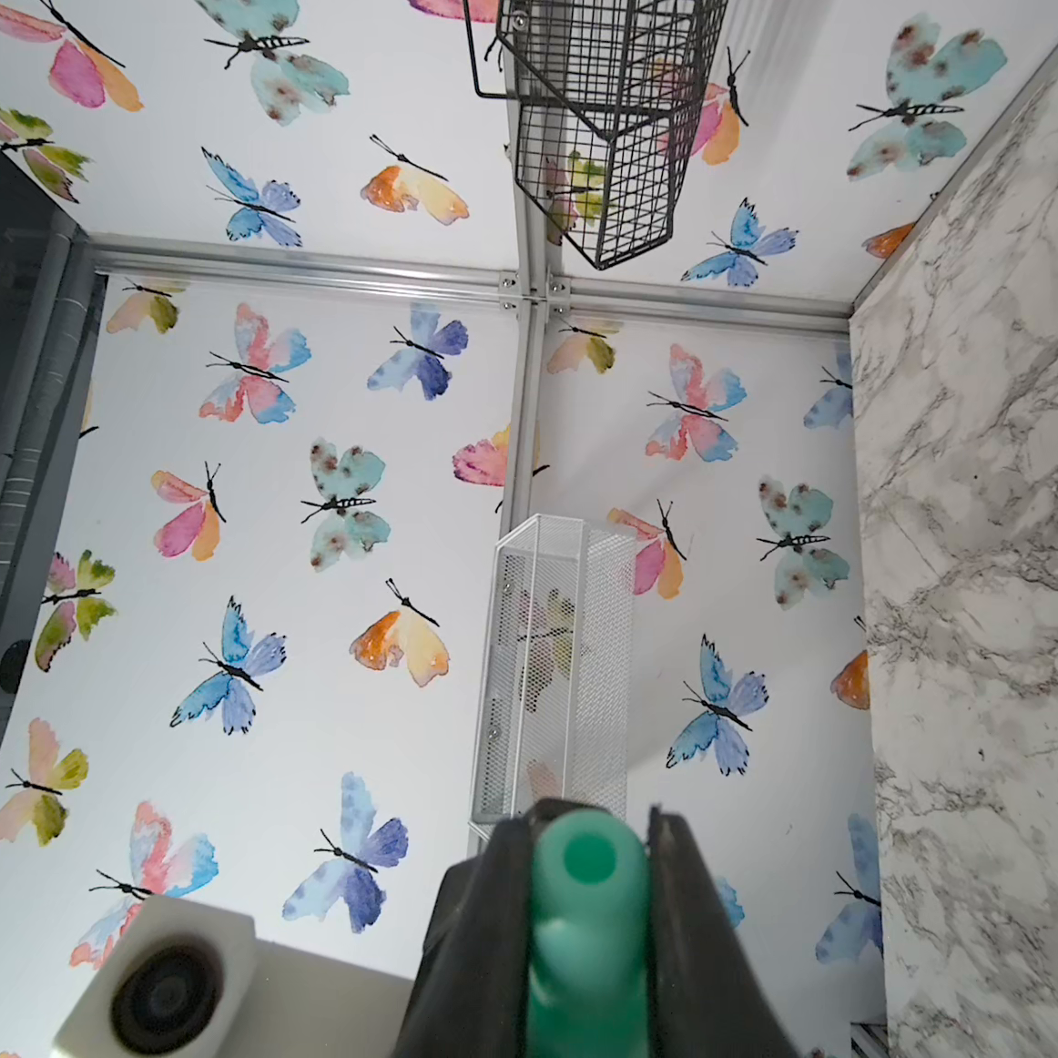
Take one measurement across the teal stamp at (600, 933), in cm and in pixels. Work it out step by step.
Physical span ~ 1.5 cm
Edge pixels: (531, 933), (648, 933)
Apparent span = 648 - 531 = 117 px
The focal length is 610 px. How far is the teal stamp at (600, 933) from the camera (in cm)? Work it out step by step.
Depth = focal length * physical span / apparent span = 610 * 1.5 / 117 = 7.8 cm
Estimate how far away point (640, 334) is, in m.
0.781
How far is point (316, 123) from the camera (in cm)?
57.6
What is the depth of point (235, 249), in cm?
74.8
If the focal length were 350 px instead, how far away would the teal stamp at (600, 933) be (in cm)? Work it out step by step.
Depth = focal length * physical span / apparent span = 350 * 1.5 / 117 = 4.5 cm
